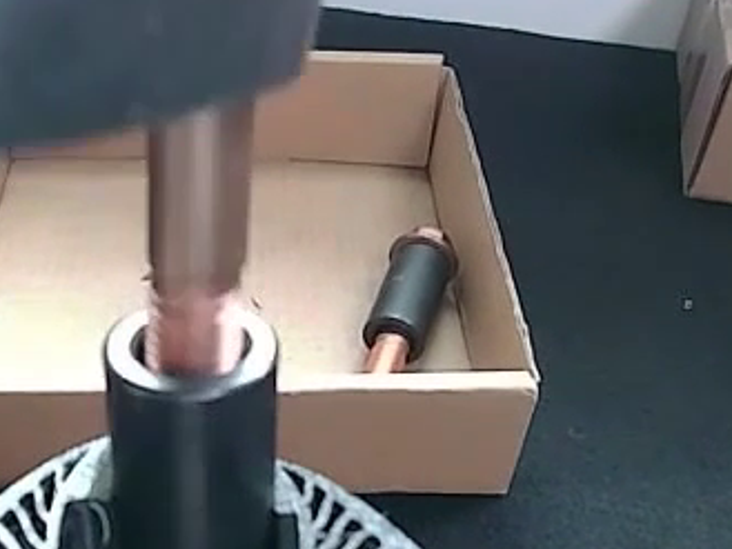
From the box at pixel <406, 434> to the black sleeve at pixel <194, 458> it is 5.7 inches.
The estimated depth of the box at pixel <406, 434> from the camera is 9.7 inches.
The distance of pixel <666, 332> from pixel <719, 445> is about 1.8 inches.
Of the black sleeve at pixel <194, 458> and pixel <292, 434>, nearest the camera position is the black sleeve at pixel <194, 458>.
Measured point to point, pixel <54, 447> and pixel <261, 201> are 5.4 inches apart.
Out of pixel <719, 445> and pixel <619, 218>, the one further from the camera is pixel <619, 218>.
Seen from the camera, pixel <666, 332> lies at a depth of 12.8 inches.
